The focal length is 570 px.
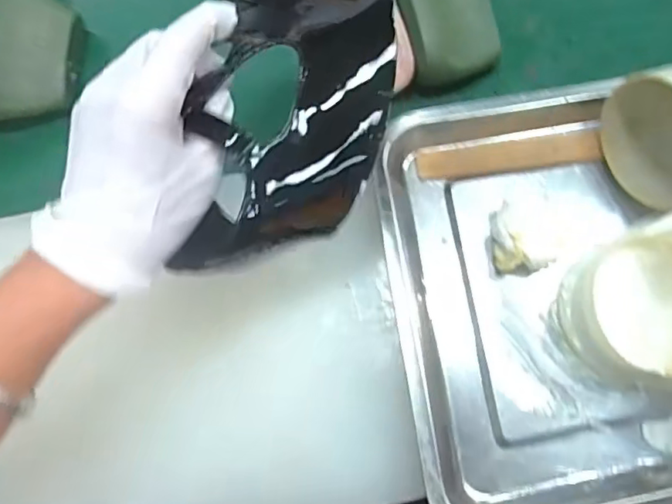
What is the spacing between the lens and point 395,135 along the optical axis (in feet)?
1.35

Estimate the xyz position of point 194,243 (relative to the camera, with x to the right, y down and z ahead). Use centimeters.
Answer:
(-6.9, -0.6, 30.8)

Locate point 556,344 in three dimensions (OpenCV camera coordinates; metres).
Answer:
(0.153, 0.063, 0.377)

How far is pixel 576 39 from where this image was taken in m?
0.47

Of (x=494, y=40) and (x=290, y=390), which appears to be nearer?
(x=290, y=390)

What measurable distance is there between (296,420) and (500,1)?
0.39 metres

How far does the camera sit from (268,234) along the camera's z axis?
0.32 meters

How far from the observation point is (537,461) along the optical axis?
0.37 meters

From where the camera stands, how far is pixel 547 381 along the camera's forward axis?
1.244 ft

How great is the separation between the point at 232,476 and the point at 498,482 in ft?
0.57

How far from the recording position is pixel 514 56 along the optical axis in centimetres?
47.6

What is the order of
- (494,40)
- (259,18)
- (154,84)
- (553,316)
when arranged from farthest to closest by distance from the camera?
1. (494,40)
2. (553,316)
3. (259,18)
4. (154,84)

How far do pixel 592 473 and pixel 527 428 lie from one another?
0.05 m

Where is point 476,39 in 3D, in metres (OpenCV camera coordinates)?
(0.120, -0.179, 0.453)

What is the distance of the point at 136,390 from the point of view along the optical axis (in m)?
0.41

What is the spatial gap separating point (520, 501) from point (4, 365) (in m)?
0.29

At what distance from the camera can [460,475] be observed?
36.5 centimetres

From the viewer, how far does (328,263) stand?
40.7 centimetres

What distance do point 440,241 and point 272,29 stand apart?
0.18 m

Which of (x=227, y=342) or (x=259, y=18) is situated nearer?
(x=259, y=18)

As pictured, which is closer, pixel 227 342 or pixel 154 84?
pixel 154 84

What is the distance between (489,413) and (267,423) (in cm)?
14.9

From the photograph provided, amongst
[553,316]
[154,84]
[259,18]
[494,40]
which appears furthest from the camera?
[494,40]
